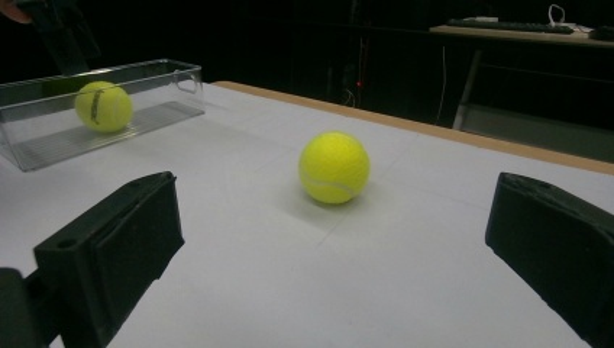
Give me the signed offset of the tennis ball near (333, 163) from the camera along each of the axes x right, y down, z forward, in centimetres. (2.3, -0.9, 26.4)
